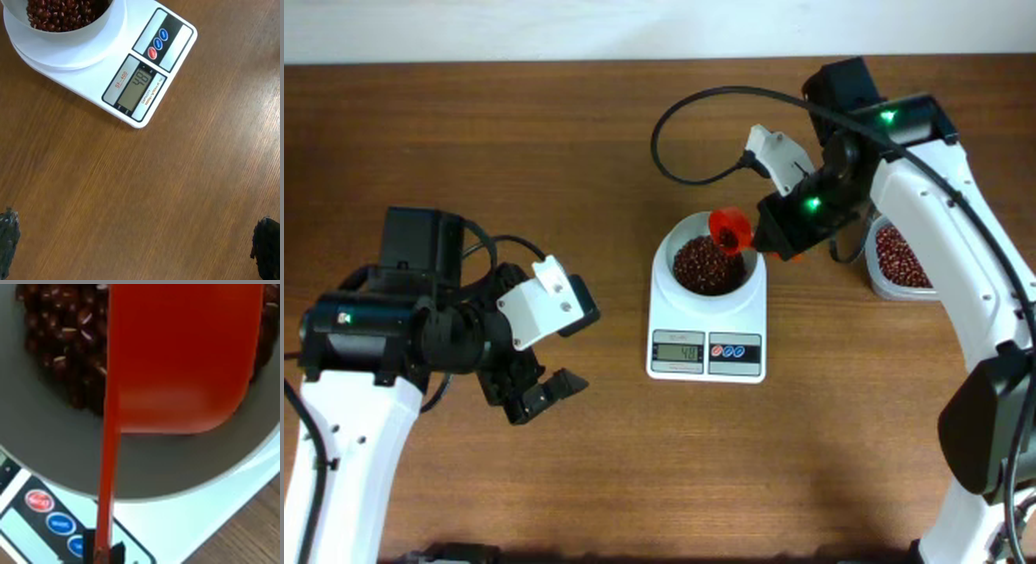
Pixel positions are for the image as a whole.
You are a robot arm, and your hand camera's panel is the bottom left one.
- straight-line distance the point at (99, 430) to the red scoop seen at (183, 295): 5 in.
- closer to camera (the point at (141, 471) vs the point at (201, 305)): The point at (201, 305).
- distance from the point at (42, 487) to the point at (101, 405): 3 in.
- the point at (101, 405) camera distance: 8 in.
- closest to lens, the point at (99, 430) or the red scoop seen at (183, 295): The red scoop seen at (183, 295).
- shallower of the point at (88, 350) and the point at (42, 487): The point at (88, 350).
